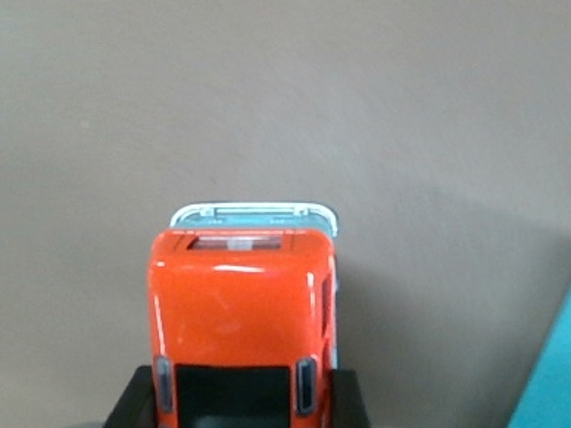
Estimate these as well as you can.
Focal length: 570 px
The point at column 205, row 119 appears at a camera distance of 319mm.
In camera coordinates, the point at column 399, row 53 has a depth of 310mm.
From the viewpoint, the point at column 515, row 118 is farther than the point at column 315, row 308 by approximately 162mm.
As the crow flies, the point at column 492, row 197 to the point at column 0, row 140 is 280mm.
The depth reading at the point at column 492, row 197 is 302mm.
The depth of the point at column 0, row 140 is 330mm.
